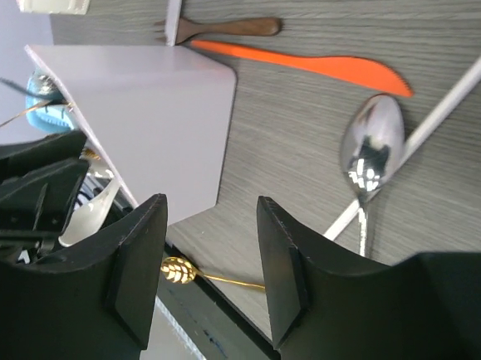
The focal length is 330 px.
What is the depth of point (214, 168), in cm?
29.7
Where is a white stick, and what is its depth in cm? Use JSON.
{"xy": [441, 110], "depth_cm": 15.2}
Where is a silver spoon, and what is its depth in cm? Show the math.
Location: (370, 154)
Edge pixels: (340, 164), (388, 180)
Size in pixels = √((388 - 340)² + (180 - 164)²) = 51 px
Physical size ≈ 2.7 cm
Distance from the camera = focal length × physical size / size in pixels = 330 × 2.7 / 51 = 17.5 cm
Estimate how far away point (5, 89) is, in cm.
68.3
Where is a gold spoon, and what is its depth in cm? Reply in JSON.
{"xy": [177, 269], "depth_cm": 40.1}
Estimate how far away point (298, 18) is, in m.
0.205
